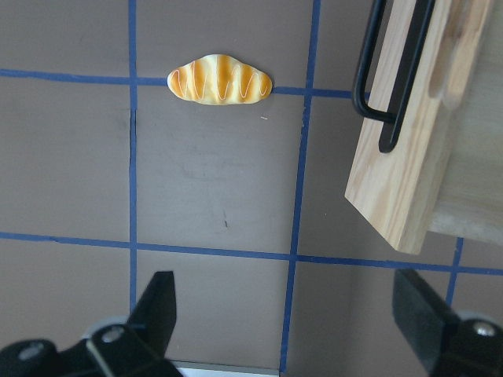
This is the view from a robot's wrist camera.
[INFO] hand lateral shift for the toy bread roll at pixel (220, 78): 64 millimeters to the left
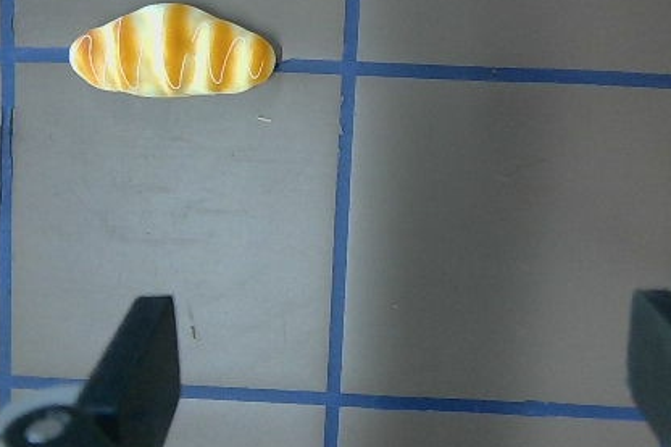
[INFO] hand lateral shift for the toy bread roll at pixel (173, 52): 128 millimeters to the left
